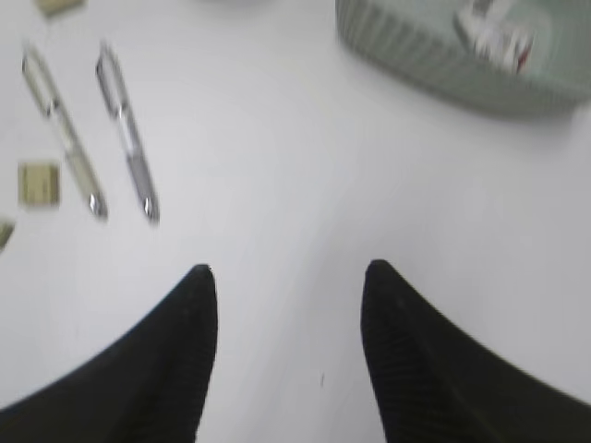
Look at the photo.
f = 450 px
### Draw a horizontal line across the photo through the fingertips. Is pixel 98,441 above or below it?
below

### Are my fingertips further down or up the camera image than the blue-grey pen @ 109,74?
down

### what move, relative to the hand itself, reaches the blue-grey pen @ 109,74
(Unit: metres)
0.126 m to the left, 0.023 m up and 0.238 m forward

